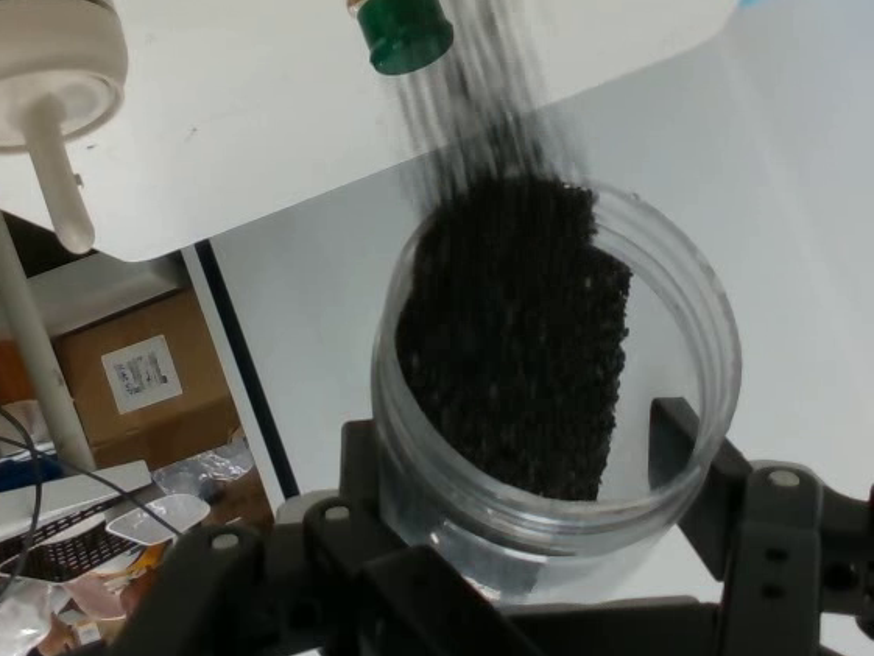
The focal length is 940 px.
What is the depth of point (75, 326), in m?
1.420
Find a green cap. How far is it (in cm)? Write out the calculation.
Pixel: (408, 31)
Endpoints: (368, 42), (442, 13)
Size in pixels = √((442 − 368)² + (42 − 13)²) = 79 px
Actual size ≈ 3.1 cm
Depth = focal length × actual size / size in pixels = 940 × 3.1 / 79 = 36.9 cm
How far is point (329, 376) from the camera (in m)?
1.114
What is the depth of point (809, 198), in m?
1.036
